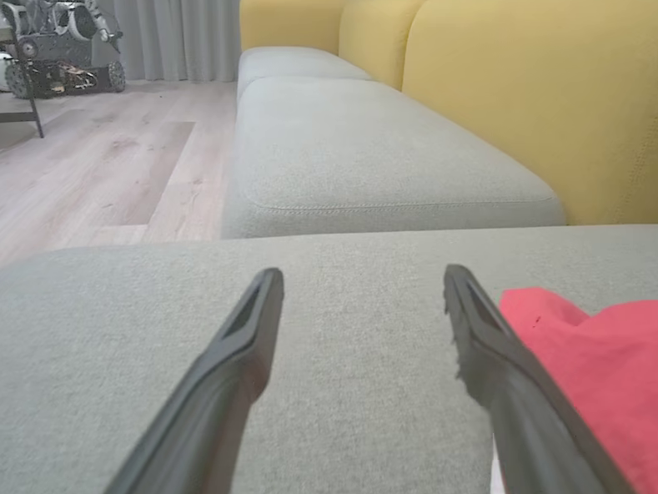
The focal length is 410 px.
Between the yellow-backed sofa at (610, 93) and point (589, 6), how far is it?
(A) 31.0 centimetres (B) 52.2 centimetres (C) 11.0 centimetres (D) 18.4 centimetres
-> D
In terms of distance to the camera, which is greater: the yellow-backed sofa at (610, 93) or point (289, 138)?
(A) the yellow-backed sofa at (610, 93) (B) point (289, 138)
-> B
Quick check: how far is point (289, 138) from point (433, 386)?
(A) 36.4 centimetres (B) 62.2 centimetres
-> B
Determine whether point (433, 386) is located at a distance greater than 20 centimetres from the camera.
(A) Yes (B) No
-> A
